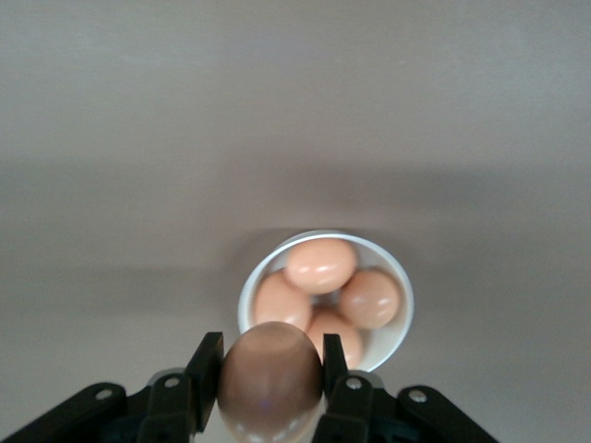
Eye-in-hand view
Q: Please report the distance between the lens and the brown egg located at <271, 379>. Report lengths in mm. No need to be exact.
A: 135 mm.
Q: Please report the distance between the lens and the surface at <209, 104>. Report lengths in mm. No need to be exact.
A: 248 mm.
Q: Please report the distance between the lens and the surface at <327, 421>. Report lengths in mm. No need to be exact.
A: 91 mm.
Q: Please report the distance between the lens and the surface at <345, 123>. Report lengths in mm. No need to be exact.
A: 255 mm.
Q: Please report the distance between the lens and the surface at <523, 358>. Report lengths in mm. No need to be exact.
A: 324 mm.
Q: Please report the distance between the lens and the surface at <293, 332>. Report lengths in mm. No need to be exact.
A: 153 mm.
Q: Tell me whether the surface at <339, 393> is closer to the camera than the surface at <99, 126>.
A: Yes.
